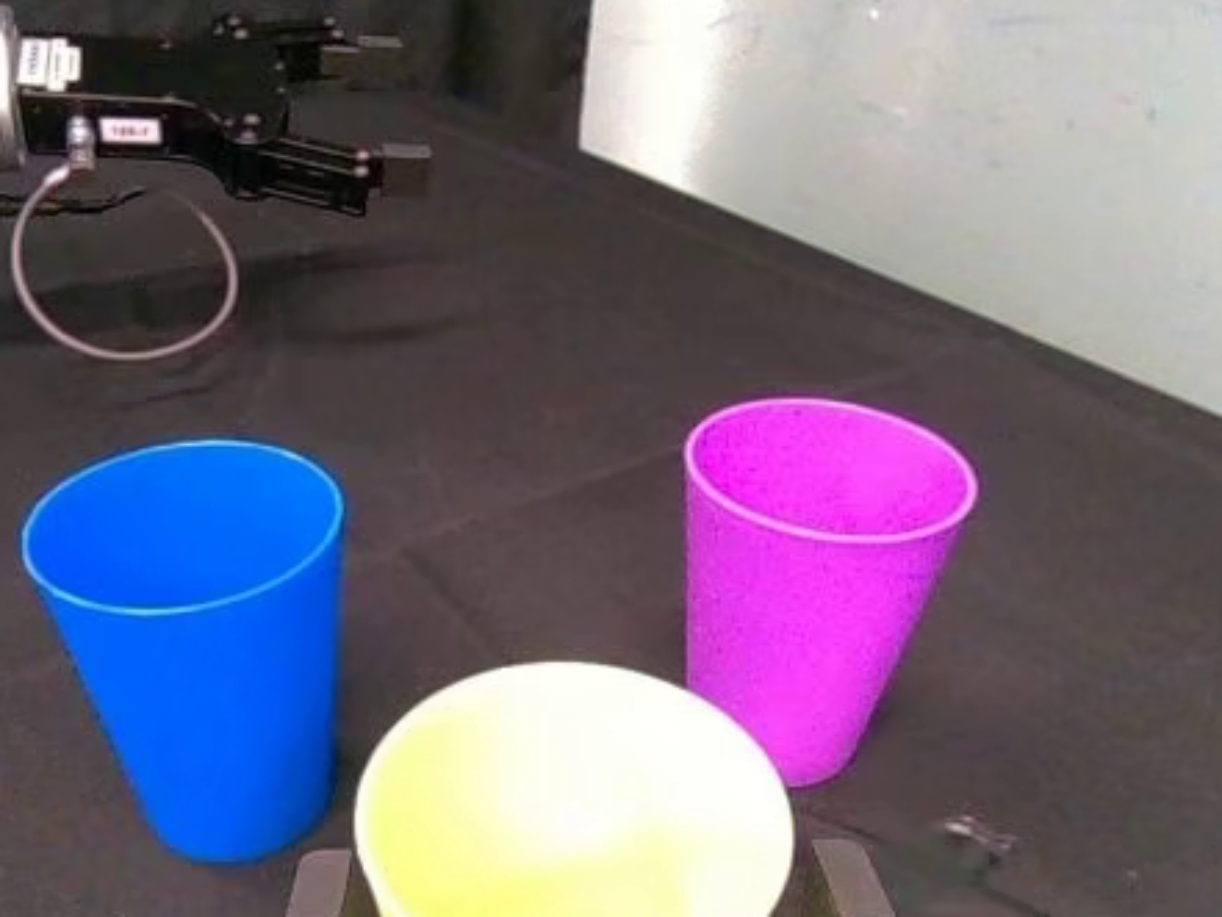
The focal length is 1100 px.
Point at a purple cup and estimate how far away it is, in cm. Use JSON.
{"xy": [829, 508], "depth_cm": 28.1}
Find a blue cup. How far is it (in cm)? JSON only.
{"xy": [184, 563], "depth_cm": 25.6}
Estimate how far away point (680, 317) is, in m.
0.520
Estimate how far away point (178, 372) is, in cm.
46.0
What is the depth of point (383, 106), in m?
0.839
